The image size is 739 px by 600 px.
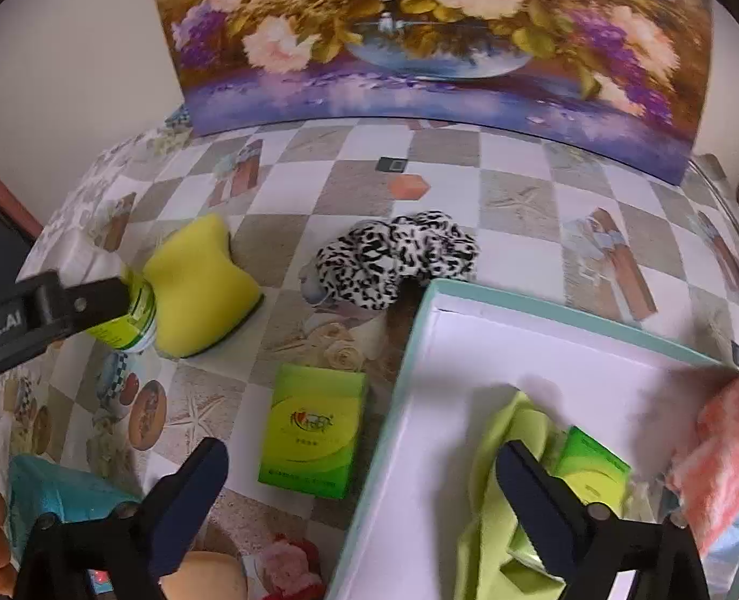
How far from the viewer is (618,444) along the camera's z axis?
133 millimetres

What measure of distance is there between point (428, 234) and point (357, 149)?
14.7 cm

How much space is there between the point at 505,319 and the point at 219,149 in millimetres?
353

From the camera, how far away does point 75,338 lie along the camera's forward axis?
0.233m

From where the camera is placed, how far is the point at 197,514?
0.230 ft

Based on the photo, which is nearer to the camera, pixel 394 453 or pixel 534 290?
pixel 394 453

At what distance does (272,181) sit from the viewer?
278mm

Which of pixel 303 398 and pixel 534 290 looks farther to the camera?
pixel 534 290

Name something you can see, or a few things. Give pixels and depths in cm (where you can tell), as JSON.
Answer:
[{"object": "pink zigzag cloth", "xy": [735, 439]}, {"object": "red-pink toy", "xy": [294, 579], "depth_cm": 10.4}, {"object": "white tray", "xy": [418, 342], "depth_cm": 15.5}, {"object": "green tissue pack", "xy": [313, 428], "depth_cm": 14.6}, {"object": "bottle", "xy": [138, 315], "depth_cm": 19.0}, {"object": "orange plush", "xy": [208, 590], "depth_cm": 10.4}]

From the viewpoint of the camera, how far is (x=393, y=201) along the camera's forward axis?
23.9cm

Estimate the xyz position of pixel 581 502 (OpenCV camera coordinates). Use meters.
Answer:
(0.057, 0.050, 0.061)

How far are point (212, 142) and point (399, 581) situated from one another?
464mm

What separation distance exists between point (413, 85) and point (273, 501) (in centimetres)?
35.6

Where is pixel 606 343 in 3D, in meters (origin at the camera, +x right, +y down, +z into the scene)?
(0.138, 0.020, 0.154)

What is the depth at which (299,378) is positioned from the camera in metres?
0.160

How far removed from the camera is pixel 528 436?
0.130 m

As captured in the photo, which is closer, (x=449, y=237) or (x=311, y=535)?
(x=311, y=535)

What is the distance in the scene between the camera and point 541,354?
0.166m
